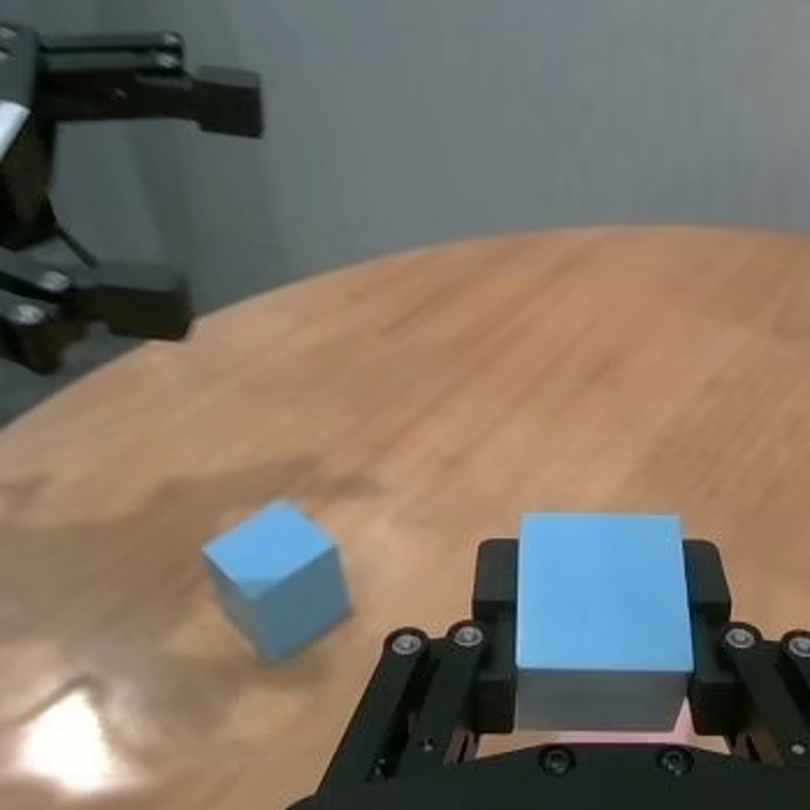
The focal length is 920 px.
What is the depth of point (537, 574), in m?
0.148
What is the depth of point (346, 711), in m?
0.264
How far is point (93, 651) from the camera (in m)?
0.285
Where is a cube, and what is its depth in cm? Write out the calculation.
Pixel: (275, 567)
Endpoints: (244, 519), (315, 636)
Apparent size = √((315 - 244)² + (636 - 519)²) = 137 px
Physical size ≈ 4.2 cm
Distance from the camera = focal length · physical size / apparent size = 920 · 4.2 / 137 = 28.2 cm
